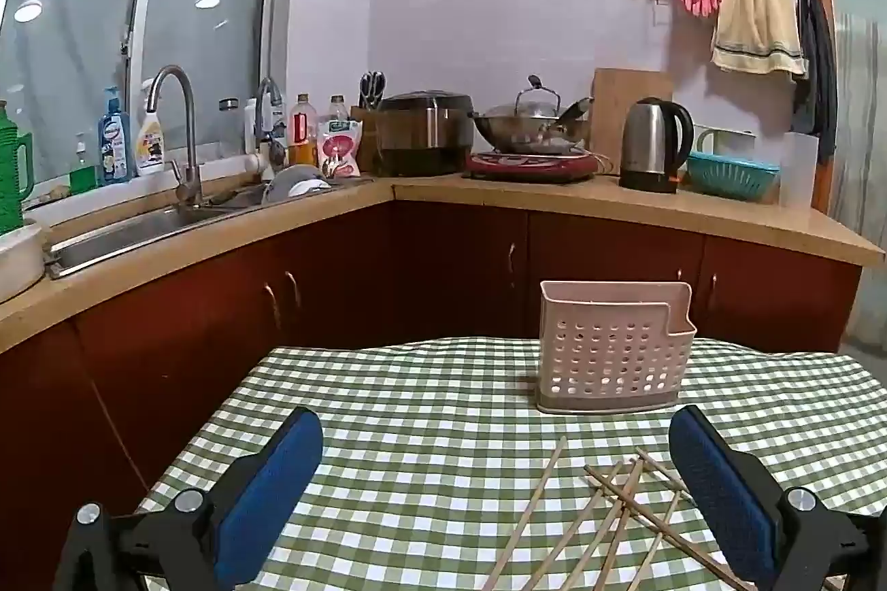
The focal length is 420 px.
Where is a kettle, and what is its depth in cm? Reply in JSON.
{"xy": [657, 142], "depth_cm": 90.4}
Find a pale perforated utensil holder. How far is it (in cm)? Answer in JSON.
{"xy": [615, 341], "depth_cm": 44.5}
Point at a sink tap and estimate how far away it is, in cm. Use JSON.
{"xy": [192, 185], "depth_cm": 85.4}
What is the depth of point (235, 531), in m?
0.062
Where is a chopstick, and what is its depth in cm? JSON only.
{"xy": [494, 575], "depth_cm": 27.9}
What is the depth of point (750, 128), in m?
1.065
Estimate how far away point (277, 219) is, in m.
0.681
